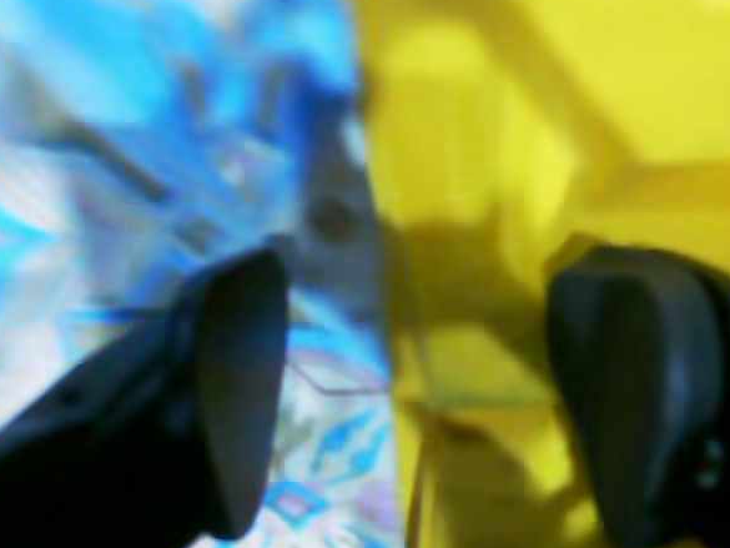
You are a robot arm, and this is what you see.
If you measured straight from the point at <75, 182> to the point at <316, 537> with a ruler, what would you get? Close to 9.8 cm.
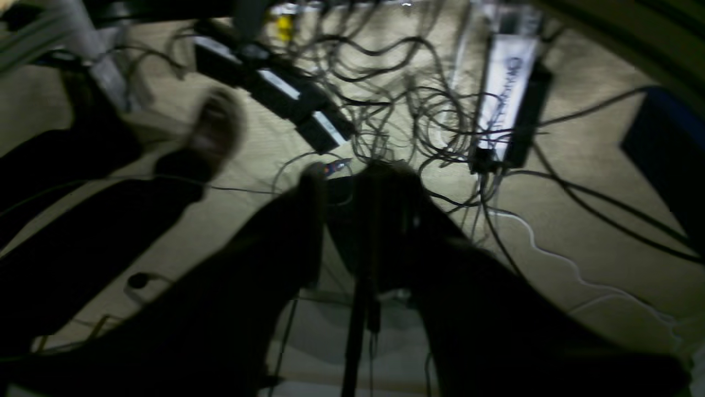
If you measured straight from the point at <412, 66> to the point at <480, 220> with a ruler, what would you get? Close to 34.6 cm.
